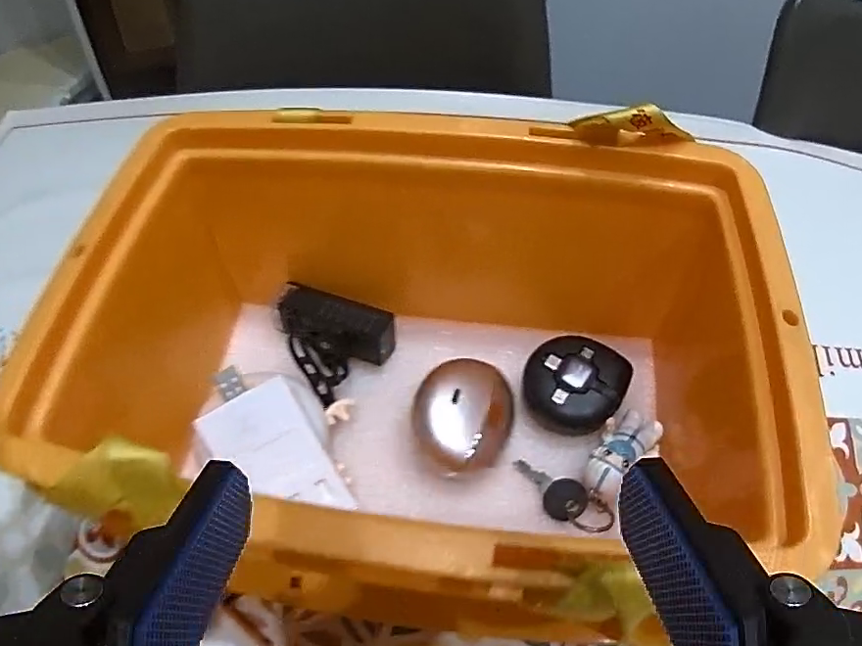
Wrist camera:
(1) check: width of the silver oval mouse < 3 in? Return a boolean.
Solution: True
(2) Distance from the silver oval mouse @ 465,399 to the orange bin @ 514,223? Roughly is fine.
Solution: Around 4 in, point to point.
(3) Let me know the depth of the silver oval mouse. Roughly is fine.
Solution: Close to 12 in.
